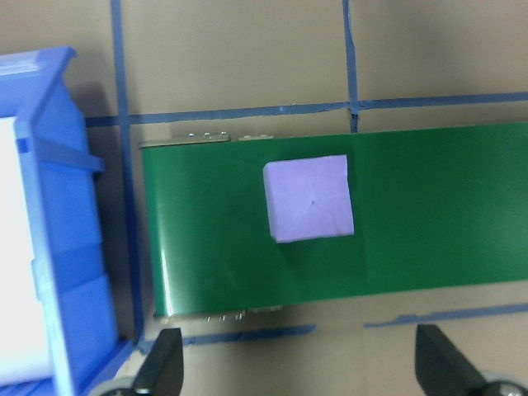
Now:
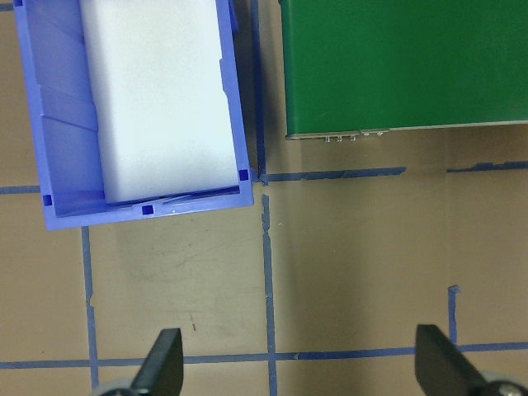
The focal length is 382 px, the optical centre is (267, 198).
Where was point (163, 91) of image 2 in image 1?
[1, 254]
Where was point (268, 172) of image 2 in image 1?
[148, 338]
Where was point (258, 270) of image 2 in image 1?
out of view
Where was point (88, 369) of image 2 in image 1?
out of view
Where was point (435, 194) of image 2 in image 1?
[352, 354]
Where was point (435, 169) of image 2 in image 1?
[350, 325]
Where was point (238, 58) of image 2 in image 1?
[107, 199]
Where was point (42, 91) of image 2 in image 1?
out of view
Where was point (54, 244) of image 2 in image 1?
out of view
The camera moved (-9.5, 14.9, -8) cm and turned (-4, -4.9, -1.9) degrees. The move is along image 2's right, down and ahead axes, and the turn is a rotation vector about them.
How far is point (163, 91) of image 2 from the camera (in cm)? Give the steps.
In image 1: (1, 254)
Lens distortion: small
Corrected for the turn = (1, 254) rotated by (4, 4.9, 1.9) degrees = (47, 217)
Parallax in y = 217 − 91 = 126 px
Pixels from centre = 217 − 198 = 19 px
Depth = (focal length × move down − pixels from centre × move ahead) / parallax = (382 × 14.9 − 19 × (-8)) / 126 = (5691.8 − (-152)) / 126 = 5843.8 / 126 = 46.4 cm
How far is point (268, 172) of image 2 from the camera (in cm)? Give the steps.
In image 1: (148, 338)
Lens distortion: small
Corrected for the turn = (148, 338) rotated by (4, 4.9, 1.9) degrees = (181, 302)
Parallax in y = 302 − 172 = 130 px
Pixels from centre = 302 − 198 = 104 px
Depth = (focal length × move down − pixels from centre × move ahead) / parallax = (382 × 14.9 − 104 × (-8)) / 130 = (5691.8 − (-832)) / 130 = 6523.8 / 130 = 50.2 cm
